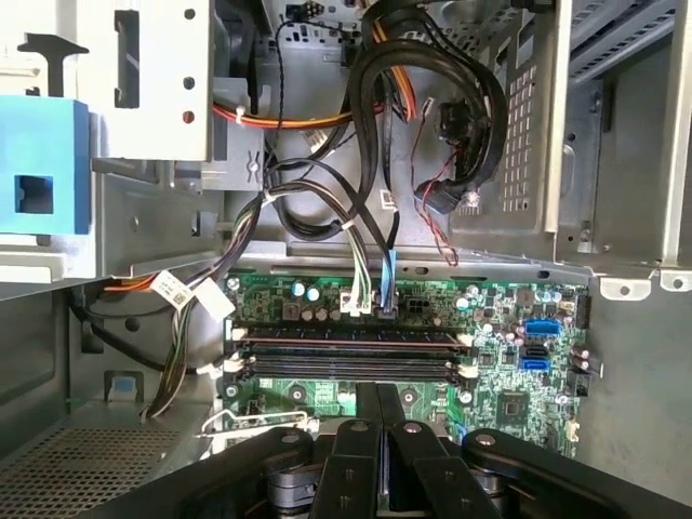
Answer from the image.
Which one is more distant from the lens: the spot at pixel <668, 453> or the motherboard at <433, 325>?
The motherboard at <433, 325>
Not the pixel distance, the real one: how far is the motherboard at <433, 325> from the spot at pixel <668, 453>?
About 5.5 inches
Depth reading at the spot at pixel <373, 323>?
About 11.1 inches
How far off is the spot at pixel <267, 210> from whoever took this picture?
About 11.5 inches
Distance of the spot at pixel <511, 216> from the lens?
About 7.4 inches
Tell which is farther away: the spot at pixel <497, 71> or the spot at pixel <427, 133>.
The spot at pixel <427, 133>
